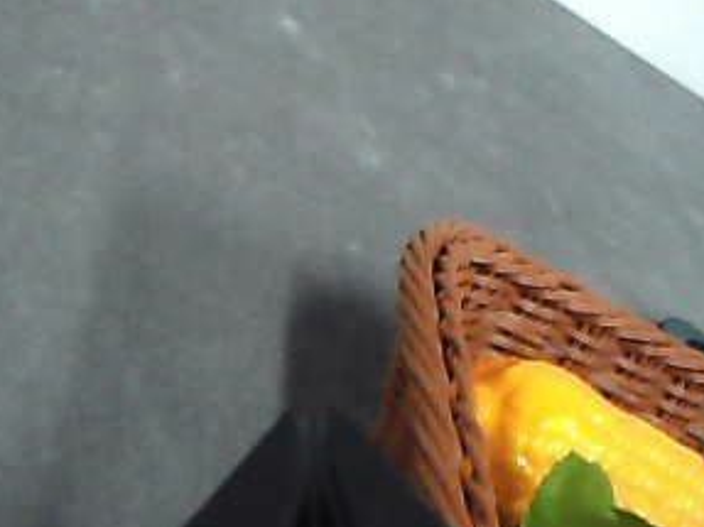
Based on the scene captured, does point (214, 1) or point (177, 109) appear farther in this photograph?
point (214, 1)

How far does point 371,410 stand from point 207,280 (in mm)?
64

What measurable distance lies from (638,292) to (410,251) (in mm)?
267

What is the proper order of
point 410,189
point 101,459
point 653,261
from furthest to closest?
point 653,261
point 410,189
point 101,459

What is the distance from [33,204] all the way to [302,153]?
0.136 meters

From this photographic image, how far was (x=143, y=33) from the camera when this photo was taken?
0.413m

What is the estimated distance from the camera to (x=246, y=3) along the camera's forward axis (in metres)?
0.483

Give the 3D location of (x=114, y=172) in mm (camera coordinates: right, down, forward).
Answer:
(-75, -28, 346)

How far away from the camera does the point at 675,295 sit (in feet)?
1.829

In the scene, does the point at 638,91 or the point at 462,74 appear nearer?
the point at 462,74

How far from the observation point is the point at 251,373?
0.323 metres

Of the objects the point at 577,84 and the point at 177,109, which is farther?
the point at 577,84

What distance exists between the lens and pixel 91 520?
25.7 centimetres

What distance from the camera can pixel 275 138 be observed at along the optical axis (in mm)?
420

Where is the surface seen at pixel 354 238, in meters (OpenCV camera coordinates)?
(0.001, -0.009, 0.407)

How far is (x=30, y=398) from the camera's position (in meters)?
0.268

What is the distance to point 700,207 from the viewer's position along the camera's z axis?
674 mm

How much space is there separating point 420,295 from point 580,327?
0.261ft

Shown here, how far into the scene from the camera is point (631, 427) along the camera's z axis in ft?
0.990

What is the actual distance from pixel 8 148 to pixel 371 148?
0.586 ft

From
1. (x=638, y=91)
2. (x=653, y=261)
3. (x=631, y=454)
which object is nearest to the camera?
(x=631, y=454)

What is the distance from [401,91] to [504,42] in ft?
0.528

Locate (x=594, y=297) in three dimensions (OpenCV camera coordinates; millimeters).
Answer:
(72, 10, 336)
